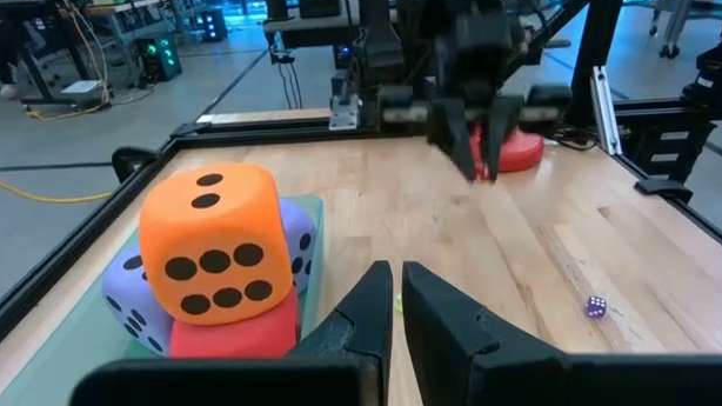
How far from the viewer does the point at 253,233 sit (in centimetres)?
21.6

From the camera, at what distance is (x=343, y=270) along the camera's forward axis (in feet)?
1.329

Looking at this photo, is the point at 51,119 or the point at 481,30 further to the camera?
the point at 51,119

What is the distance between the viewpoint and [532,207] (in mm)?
480

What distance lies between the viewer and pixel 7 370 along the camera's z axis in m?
0.322

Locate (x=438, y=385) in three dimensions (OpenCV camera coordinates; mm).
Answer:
(15, 36, 75)

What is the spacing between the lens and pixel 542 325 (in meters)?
0.330

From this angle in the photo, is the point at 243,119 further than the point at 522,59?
Yes

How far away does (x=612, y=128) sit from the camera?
59.9 centimetres

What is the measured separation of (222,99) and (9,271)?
2.279m

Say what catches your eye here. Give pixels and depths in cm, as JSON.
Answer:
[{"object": "red die", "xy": [226, 338], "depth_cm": 23.6}]

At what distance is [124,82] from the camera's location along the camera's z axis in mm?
4185

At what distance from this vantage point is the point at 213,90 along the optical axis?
12.894 ft

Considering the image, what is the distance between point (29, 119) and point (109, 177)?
193.1 centimetres

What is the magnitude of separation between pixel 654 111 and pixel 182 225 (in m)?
0.792

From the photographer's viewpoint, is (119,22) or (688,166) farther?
(119,22)

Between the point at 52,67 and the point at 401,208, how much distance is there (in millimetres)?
5023

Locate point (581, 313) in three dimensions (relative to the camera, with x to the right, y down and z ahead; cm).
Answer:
(19.7, 9.9, 33.7)
